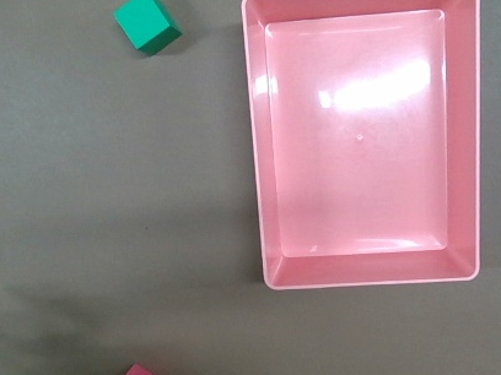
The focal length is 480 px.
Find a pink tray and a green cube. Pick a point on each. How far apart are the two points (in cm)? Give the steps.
Pink tray: at (364, 70), depth ≈ 58.2 cm
Green cube: at (143, 17), depth ≈ 53.5 cm
Difference across the image ≈ 26.0 cm
Depth difference = 58.2 - 53.5 = 4.7 cm
Straight-line distance = √(difference across the image² + depth difference²) = √(26.0² + 4.7²) = 26.4 cm
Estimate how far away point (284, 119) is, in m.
0.601
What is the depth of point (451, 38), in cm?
54.8
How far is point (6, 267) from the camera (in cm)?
67.0
